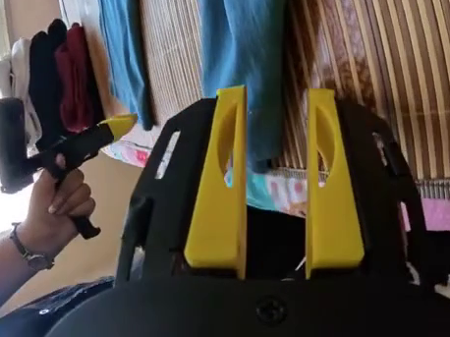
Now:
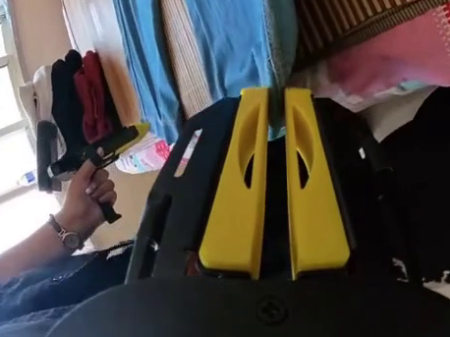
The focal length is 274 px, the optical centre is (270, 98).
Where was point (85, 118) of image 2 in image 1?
[64, 102]
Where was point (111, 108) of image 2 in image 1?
[94, 93]
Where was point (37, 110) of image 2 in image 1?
[12, 88]
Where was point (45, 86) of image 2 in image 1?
[22, 62]
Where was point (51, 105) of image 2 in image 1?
[28, 84]
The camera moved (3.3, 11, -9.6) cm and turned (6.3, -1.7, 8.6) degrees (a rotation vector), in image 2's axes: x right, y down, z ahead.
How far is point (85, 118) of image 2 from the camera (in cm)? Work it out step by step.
Same point in image 1: (64, 102)
Lens distortion: too large to triangulate
Estimated depth ≈ 79.7 cm
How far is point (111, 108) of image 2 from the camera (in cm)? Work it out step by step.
Same point in image 1: (94, 93)
Lens distortion: too large to triangulate
Estimated depth ≈ 86.2 cm
